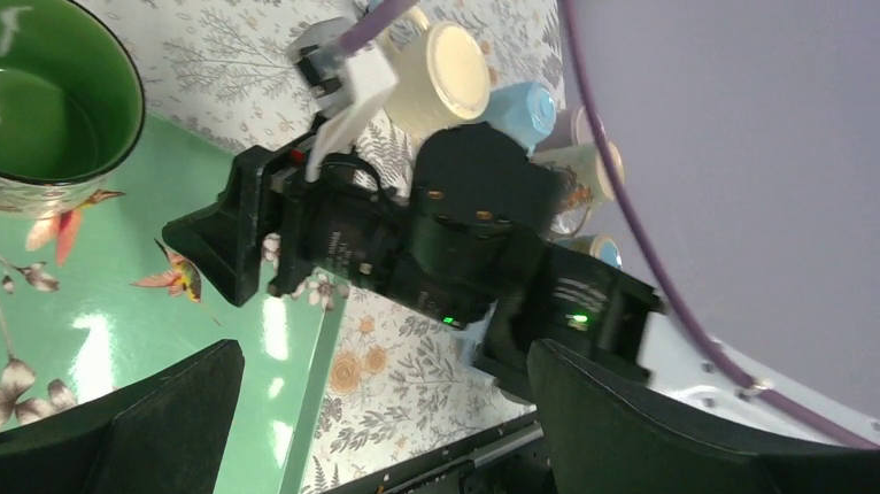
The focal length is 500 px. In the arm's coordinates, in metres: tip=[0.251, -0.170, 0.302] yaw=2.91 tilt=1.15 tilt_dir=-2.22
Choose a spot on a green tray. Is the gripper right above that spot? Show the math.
Green tray: pixel (136, 333)
Where the gripper would land: (129, 336)
Error right in the image: about 0.005 m
Error up in the image: about 0.002 m
Image right, in the arm's axes = (cos(yaw), sin(yaw)) = (cos(2.91), sin(2.91)) = (-0.973, 0.230)
Image up, in the arm's axes = (-sin(yaw), cos(yaw)) = (-0.230, -0.973)
Move = error right * image right + error up * image up = 0.005 * (-0.973, 0.230) + 0.002 * (-0.230, -0.973) = (-0.005, -0.001) m
Target = tip + move = (0.251, -0.170) + (-0.005, -0.001) = (0.246, -0.171) m
Length of the move = sqrt((-0.005)^2 + (-0.001)^2) = 0.005 m
Lined up (within 0.02 m)? 0.005 < 0.02, so yes
